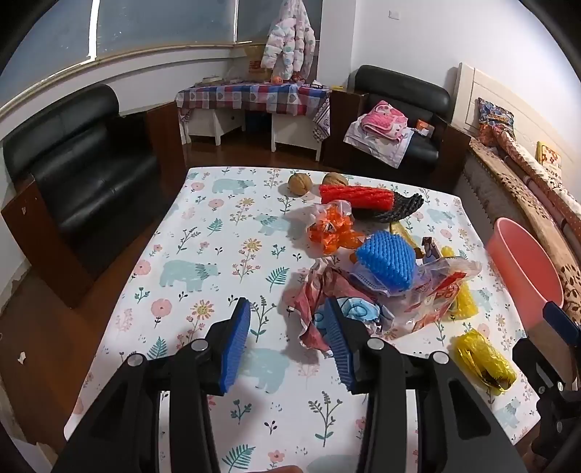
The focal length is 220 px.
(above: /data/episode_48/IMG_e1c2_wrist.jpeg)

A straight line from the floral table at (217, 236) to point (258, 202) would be 8.2cm long.
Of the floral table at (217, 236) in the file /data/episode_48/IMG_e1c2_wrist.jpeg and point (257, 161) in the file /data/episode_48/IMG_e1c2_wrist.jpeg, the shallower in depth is the floral table at (217, 236) in the file /data/episode_48/IMG_e1c2_wrist.jpeg.
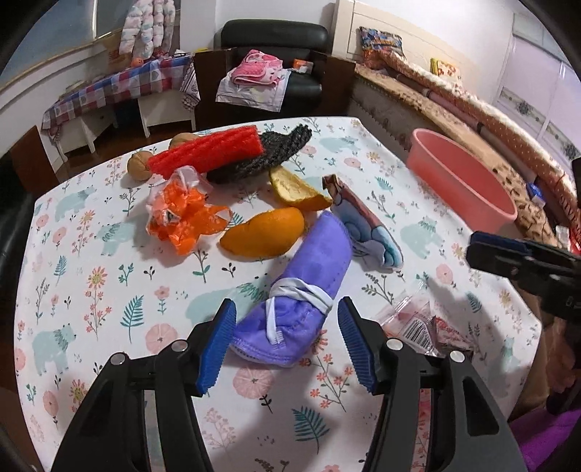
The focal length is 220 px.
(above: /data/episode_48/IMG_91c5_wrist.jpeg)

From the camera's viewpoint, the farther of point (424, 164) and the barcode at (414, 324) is point (424, 164).
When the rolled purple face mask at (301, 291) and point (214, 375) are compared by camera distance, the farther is the rolled purple face mask at (301, 291).
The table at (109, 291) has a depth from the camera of 12.5cm.
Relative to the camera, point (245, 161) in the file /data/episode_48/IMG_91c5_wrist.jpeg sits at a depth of 16.4cm.
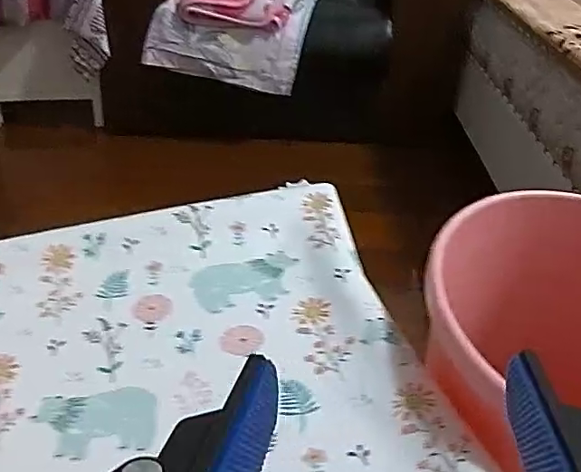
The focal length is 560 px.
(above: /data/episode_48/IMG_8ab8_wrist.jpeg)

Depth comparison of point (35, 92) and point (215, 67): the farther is point (35, 92).
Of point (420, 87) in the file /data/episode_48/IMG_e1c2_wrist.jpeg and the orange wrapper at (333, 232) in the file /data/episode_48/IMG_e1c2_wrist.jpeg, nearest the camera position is the orange wrapper at (333, 232) in the file /data/episode_48/IMG_e1c2_wrist.jpeg.
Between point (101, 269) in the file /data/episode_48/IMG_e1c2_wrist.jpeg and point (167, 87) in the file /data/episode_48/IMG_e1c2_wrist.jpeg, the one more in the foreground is point (101, 269) in the file /data/episode_48/IMG_e1c2_wrist.jpeg.
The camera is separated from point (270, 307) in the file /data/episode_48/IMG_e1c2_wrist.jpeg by 19.8cm.
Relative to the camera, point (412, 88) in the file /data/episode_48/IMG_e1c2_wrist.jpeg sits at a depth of 121.0cm.
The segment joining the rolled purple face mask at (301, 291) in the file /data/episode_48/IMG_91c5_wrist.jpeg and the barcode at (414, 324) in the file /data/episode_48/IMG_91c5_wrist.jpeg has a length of 7.3cm.
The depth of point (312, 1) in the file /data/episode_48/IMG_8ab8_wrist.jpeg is 127.9cm.
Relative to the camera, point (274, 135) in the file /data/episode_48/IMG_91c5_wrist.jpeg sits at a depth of 21.8cm.
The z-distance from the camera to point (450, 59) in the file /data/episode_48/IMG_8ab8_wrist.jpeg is 129.7cm.
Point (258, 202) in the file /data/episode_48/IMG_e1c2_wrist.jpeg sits 30.8cm from the camera.
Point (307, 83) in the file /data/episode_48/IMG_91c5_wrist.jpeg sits 103.7cm from the camera.
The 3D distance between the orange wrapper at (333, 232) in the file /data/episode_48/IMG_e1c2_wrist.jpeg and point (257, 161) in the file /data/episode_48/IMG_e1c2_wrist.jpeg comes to 142.9cm.
